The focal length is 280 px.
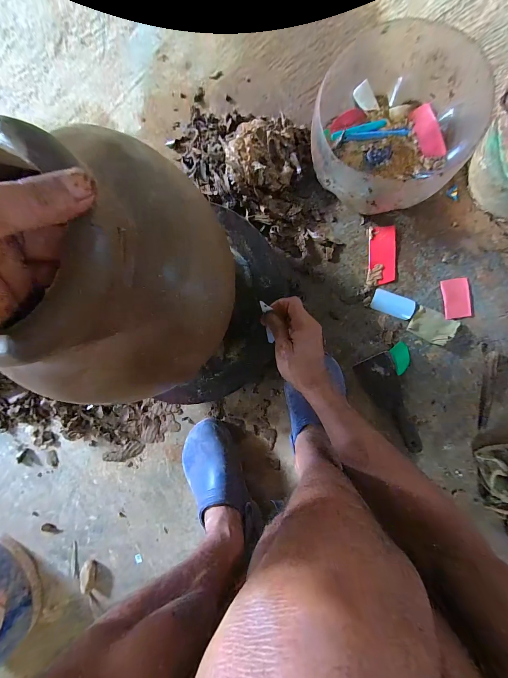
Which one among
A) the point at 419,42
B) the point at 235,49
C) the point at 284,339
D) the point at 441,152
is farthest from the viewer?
the point at 235,49

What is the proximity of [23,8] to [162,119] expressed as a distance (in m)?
0.403

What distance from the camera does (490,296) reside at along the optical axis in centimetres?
50.5

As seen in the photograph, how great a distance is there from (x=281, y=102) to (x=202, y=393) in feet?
1.892

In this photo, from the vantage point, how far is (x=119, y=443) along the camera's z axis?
58.0 centimetres

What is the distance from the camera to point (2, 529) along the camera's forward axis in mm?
607

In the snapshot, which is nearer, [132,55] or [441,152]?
[441,152]

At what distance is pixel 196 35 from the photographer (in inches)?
22.23

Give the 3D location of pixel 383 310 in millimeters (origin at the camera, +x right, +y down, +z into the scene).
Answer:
(244, -53, 524)

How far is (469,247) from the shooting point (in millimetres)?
512

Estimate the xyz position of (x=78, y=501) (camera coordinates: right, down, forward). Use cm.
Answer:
(-37.7, 35.0, 59.6)

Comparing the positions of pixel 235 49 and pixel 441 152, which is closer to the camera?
pixel 441 152

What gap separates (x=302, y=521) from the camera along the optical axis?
0.583 feet

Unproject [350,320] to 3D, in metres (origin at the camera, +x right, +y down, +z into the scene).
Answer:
(0.187, -0.035, 0.537)

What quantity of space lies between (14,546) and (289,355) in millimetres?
746

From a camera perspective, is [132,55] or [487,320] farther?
[132,55]

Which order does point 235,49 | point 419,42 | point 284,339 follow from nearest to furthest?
point 284,339, point 419,42, point 235,49

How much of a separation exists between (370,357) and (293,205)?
325 millimetres

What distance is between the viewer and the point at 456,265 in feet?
1.675

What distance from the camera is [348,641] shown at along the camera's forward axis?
10.3 centimetres

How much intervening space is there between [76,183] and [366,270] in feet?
1.624

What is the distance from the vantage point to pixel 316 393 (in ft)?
1.280

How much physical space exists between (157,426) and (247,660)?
1.693ft
